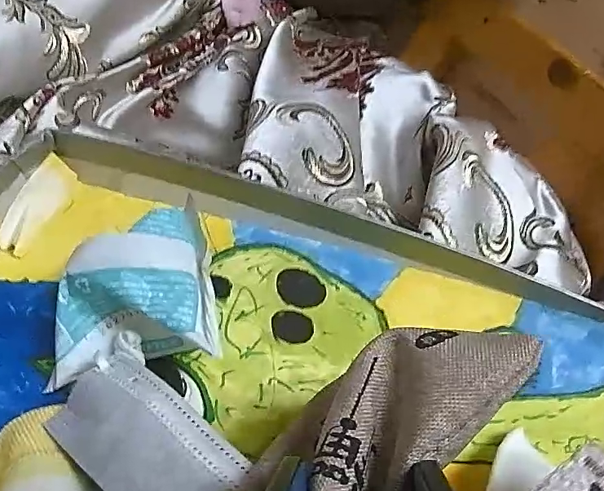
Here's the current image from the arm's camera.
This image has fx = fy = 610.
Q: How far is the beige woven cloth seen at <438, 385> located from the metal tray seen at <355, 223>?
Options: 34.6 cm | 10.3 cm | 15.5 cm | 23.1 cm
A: 15.5 cm
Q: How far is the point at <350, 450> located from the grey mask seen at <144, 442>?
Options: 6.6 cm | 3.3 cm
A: 6.6 cm
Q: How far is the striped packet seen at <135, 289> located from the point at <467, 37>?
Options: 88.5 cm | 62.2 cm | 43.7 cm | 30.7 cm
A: 43.7 cm
